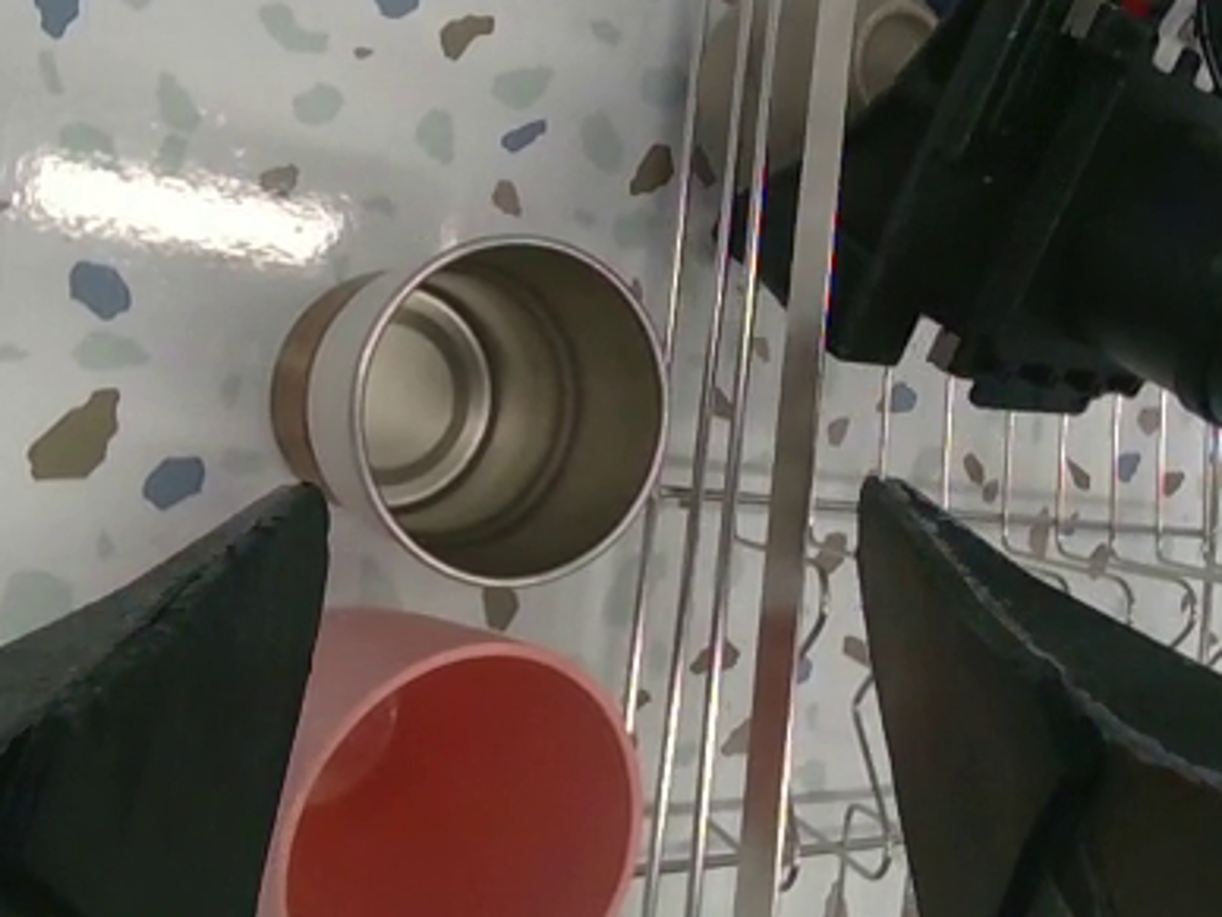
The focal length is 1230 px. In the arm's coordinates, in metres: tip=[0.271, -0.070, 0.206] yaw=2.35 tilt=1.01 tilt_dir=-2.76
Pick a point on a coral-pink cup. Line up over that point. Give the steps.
Coral-pink cup: at (448, 861)
Spot straight below the gripper: (215, 429)
Gap right in the picture ≈ 0.039 m
Gap up in the picture ≈ -0.096 m
Picture right, in the arm's axes = (cos(yaw), sin(yaw)) = (cos(2.35), sin(2.35)) = (-0.703, 0.711)
Picture up, in the arm's axes = (-sin(yaw), cos(yaw)) = (-0.711, -0.703)
Move = gap right × picture right + gap up × picture up = 0.039 × (-0.703, 0.711) + (-0.096) × (-0.711, -0.703) = (0.041, 0.095) m
Goal = tip + move = (0.271, -0.070) + (0.041, 0.095) = (0.312, 0.025) m
Length of the move = √(0.041² + 0.095²) = 0.103 m
Already lined up (within 0.02 m)? 0.103 ≥ 0.02, so no
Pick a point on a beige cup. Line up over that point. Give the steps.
Beige cup: at (470, 398)
Spot straight below the gripper: (215, 429)
Gap right in the picture ≈ 0.070 m
Gap up in the picture ≈ 0.008 m
Picture right, in the arm's axes = (cos(yaw), sin(yaw)) = (cos(2.35), sin(2.35)) = (-0.703, 0.711)
Picture up, in the arm's axes = (-sin(yaw), cos(yaw)) = (-0.711, -0.703)
Move = gap right × picture right + gap up × picture up = 0.070 × (-0.703, 0.711) + 0.008 × (-0.711, -0.703) = (-0.055, 0.044) m
Goal = tip + move = (0.271, -0.070) + (-0.055, 0.044) = (0.216, -0.026) m
Length of the move = √((-0.055)² + 0.044²) = 0.070 m
Already lined up (within 0.02 m)? 0.070 ≥ 0.02, so no
